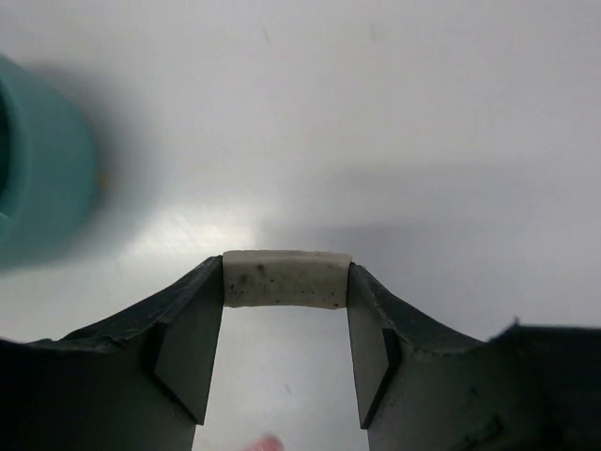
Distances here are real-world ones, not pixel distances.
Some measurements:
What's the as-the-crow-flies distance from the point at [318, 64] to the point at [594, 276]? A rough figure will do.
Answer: 260mm
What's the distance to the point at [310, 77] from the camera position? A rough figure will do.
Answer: 267mm
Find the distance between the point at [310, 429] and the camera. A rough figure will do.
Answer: 278mm
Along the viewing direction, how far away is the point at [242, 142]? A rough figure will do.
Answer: 269mm
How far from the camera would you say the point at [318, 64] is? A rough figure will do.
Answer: 267mm
